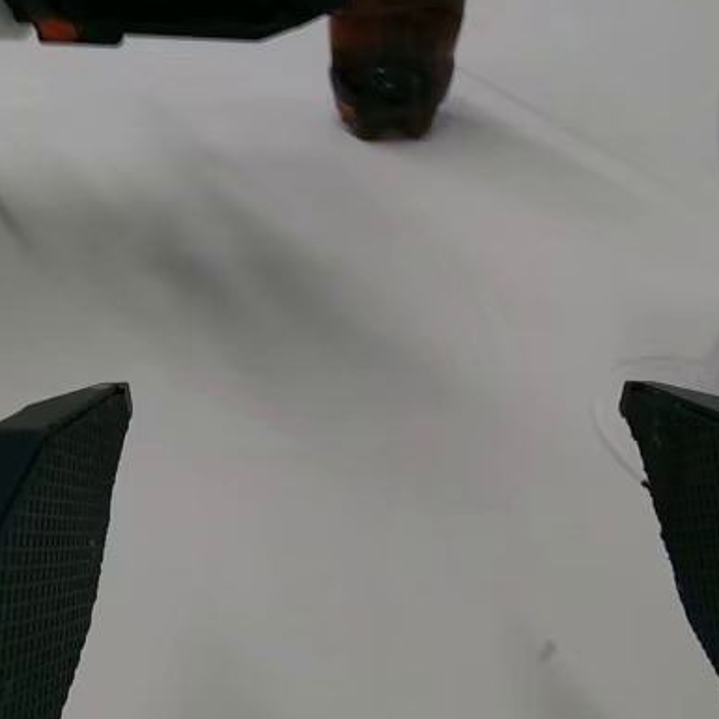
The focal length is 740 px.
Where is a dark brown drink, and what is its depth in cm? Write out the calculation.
Position in the image: (393, 38)
Opposite edges: (333, 48), (454, 48)
Size in the image = 454 - 333 = 121 px
Actual size ≈ 6.0 cm
Distance = focal length × actual size / size in the image = 740 × 6.0 / 121 = 36.7 cm
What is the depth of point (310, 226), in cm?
34.0
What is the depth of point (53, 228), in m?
0.34
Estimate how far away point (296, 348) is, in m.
0.28
